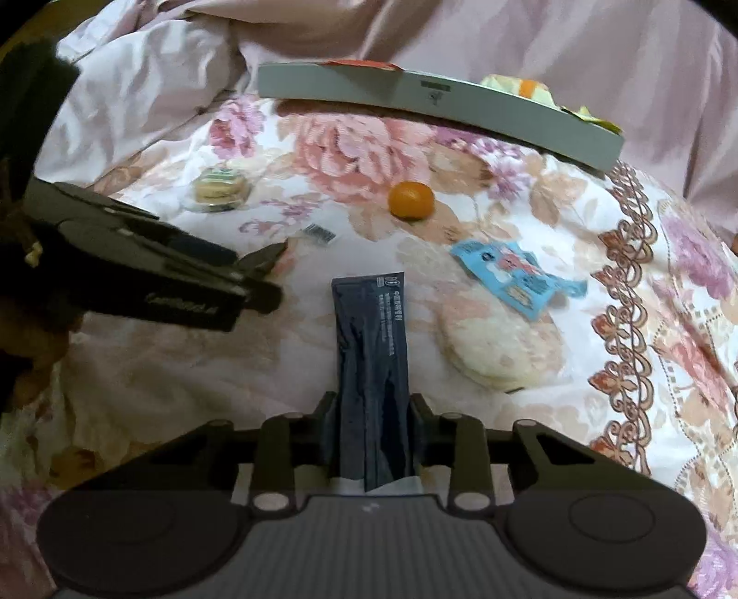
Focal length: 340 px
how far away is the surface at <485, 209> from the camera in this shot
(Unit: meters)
0.266 meters
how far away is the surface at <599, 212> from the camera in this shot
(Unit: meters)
0.216 meters
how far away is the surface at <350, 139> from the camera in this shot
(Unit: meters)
0.289 meters
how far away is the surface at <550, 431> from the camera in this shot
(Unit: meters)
0.081 meters
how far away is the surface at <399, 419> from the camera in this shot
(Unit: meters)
0.127 meters
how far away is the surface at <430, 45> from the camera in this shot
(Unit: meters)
0.436 meters
